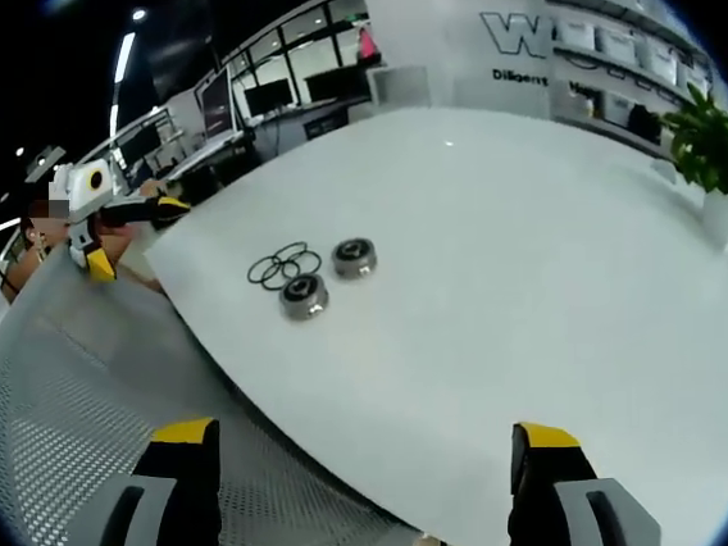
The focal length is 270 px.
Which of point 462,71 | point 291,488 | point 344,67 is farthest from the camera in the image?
point 344,67

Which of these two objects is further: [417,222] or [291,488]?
[417,222]

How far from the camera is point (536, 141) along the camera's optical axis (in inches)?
20.54

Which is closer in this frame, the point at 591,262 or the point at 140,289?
the point at 591,262

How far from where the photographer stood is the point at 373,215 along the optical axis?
0.336 m

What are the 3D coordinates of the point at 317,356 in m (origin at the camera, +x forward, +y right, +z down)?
(0.195, -0.035, 0.063)

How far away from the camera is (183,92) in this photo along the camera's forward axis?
3313 millimetres

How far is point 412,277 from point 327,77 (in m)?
3.467

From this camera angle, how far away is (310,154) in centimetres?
65.3

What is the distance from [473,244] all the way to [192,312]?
31.7 cm

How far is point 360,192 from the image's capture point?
1.299 ft

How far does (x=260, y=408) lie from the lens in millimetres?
168

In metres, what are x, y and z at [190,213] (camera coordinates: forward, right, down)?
(0.557, -0.425, -0.154)

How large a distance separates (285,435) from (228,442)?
43 mm

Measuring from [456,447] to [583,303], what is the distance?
16.4cm

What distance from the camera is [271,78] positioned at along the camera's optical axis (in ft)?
10.870

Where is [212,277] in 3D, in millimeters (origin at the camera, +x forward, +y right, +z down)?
(310, -195, 3)

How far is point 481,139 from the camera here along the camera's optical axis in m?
0.552

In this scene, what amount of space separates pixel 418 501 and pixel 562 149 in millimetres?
726

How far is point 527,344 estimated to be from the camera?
0.165 m

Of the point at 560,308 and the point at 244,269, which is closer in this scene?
the point at 560,308

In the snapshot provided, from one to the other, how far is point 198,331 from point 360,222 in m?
0.226

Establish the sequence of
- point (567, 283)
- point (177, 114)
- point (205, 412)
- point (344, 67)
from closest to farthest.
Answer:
point (205, 412), point (567, 283), point (344, 67), point (177, 114)
